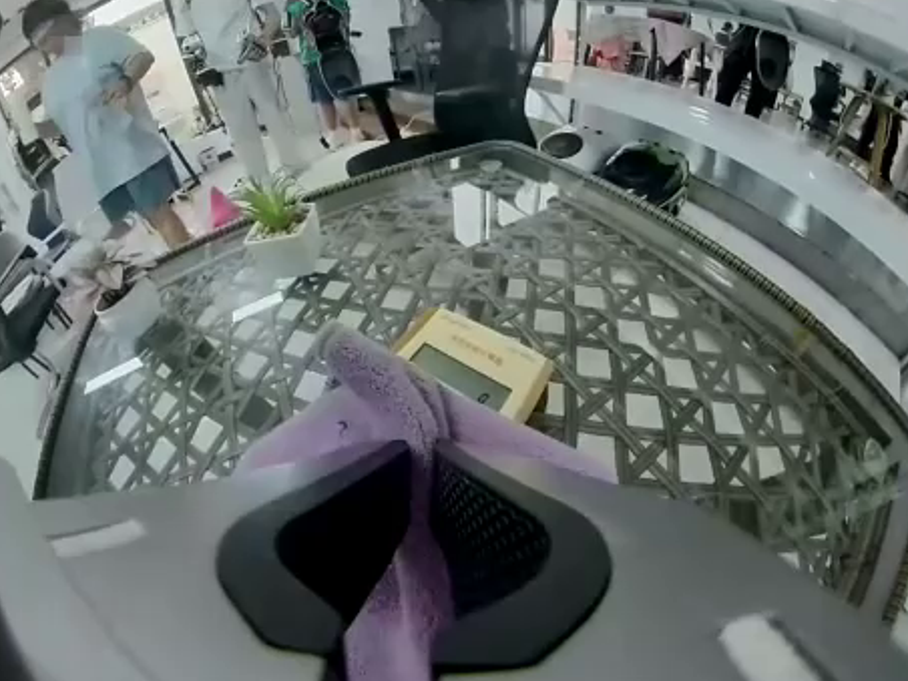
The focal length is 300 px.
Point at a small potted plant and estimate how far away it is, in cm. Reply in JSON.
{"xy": [272, 211], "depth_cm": 22.3}
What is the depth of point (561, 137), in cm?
114.5
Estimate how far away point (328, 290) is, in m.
0.26
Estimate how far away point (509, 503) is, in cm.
6.8
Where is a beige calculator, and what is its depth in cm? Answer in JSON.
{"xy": [475, 364], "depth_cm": 15.6}
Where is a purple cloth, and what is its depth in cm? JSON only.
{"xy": [384, 416], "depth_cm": 11.8}
